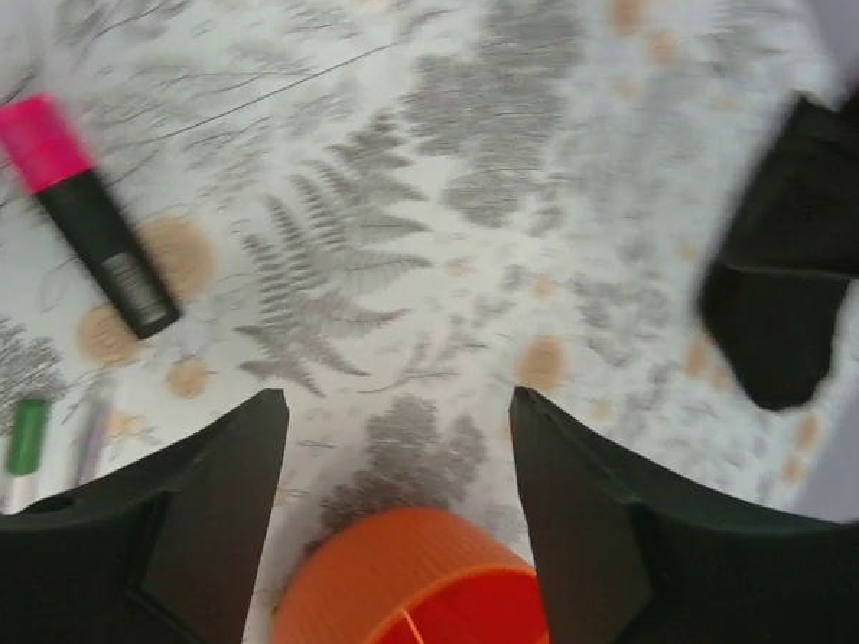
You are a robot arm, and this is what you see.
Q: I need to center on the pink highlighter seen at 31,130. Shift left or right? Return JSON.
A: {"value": "left"}
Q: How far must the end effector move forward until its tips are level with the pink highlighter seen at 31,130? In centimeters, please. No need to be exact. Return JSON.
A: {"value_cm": 12}
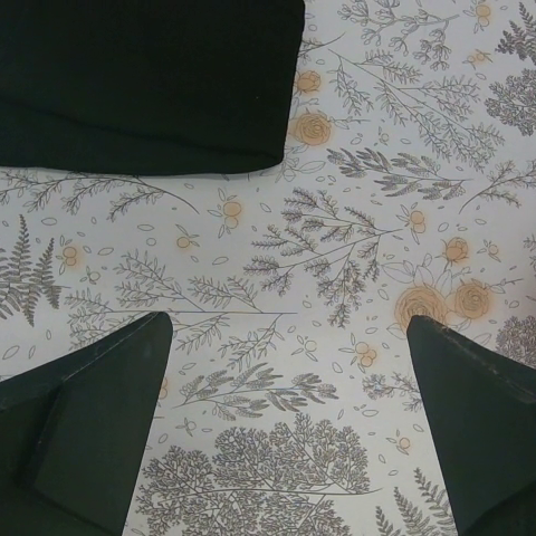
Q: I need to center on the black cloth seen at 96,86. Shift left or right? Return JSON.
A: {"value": "left"}
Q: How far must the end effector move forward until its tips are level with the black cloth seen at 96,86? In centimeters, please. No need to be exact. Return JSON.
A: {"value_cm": 21}
